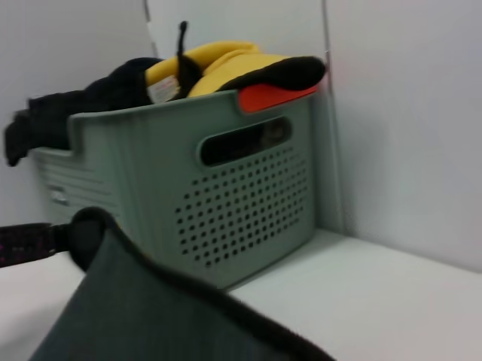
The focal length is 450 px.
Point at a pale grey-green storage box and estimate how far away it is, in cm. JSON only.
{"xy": [216, 223], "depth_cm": 44.7}
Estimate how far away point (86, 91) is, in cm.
60.5
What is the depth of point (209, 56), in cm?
50.2
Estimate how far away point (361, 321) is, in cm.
39.2
